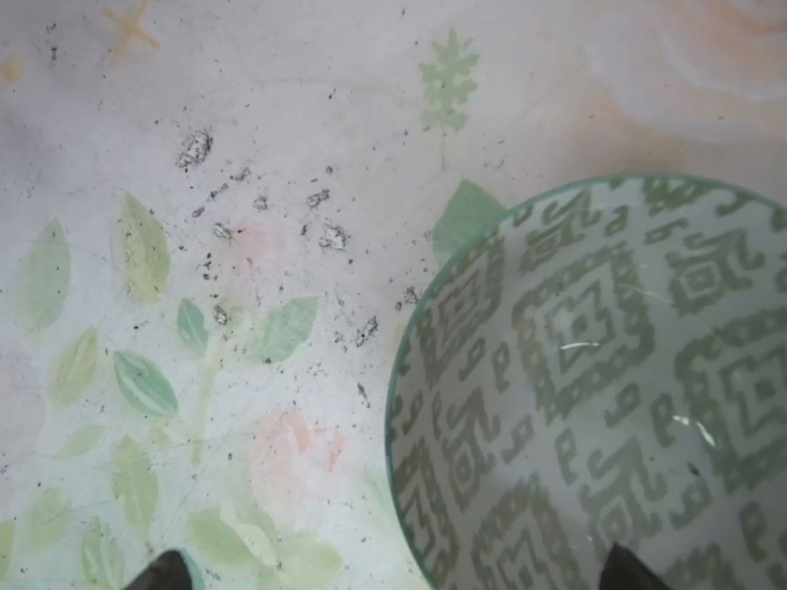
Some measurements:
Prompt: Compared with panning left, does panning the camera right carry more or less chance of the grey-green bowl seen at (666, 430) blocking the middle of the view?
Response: More

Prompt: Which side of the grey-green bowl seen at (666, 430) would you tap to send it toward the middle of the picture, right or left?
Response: Right

